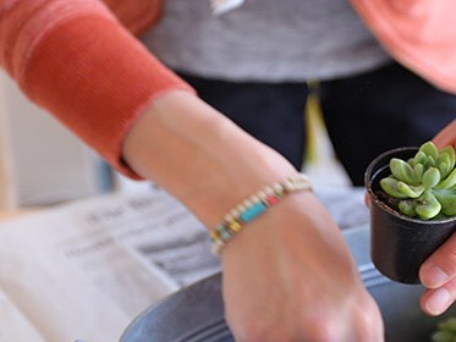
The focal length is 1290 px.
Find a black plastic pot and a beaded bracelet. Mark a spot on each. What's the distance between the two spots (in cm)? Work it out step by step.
Black plastic pot: at (404, 230), depth: about 65.6 cm
Beaded bracelet: at (254, 209), depth: about 70.0 cm
Difference across the image: about 8.0 cm
Depth difference = 70.0 - 65.6 = 4.4 cm
Straight-line distance = sqrt(difference across the image^2 + depth difference^2) = sqrt(8.0^2 + 4.4^2) = 9.1 cm
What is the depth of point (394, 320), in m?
0.825
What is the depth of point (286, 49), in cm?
96.0
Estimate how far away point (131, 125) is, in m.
0.757
